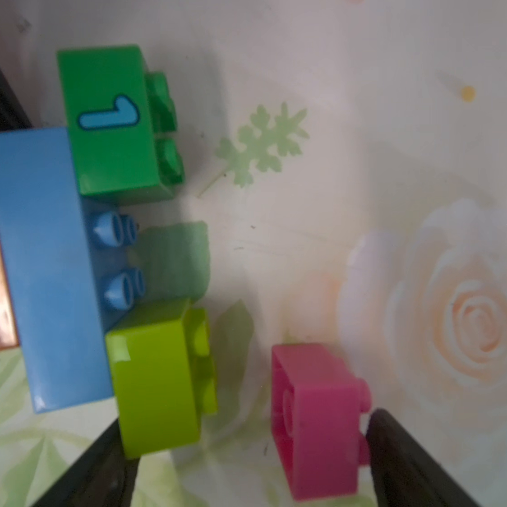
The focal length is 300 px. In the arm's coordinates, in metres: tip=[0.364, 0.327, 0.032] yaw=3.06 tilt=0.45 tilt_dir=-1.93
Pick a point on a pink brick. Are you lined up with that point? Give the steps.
Pink brick: at (320, 402)
Where the gripper would land: (248, 389)
Offset right in the image ≈ 0.016 m
Offset up in the image ≈ 0.012 m (measured in the arm's xy plane; from this camera angle, the point appears below the landing spot)
Image right, in the arm's axes = (cos(yaw), sin(yaw)) = (cos(3.06), sin(3.06)) = (-0.997, 0.082)
Image up, in the arm's axes = (-sin(yaw), cos(yaw)) = (-0.082, -0.997)
Move = offset right × image right + offset up × image up = 0.016 × (-0.997, 0.082) + 0.012 × (-0.082, -0.997) = (-0.017, -0.011) m
Goal = tip + move = (0.364, 0.327) + (-0.017, -0.011) = (0.347, 0.316) m
Length of the move = √((-0.017)² + (-0.011)²) = 0.02025 m
Lined up (within 0.02 m)? 0.02025 ≥ 0.02, so no
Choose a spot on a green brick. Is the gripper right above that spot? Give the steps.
Green brick: at (127, 160)
Where the gripper would land: (248, 389)
Offset right in the image ≈ -0.035 m
Offset up in the image ≈ 0.072 m
Image right, in the arm's axes = (cos(yaw), sin(yaw)) = (cos(3.06), sin(3.06)) = (-0.997, 0.082)
Image up, in the arm's axes = (-sin(yaw), cos(yaw)) = (-0.082, -0.997)
Move = offset right × image right + offset up × image up = -0.035 × (-0.997, 0.082) + 0.072 × (-0.082, -0.997) = (0.029, -0.075) m
Goal = tip + move = (0.364, 0.327) + (0.029, -0.075) = (0.393, 0.252) m
Length of the move = √(0.029² + (-0.075)²) = 0.080 m
Lined up (within 0.02 m)? 0.080 ≥ 0.02, so no
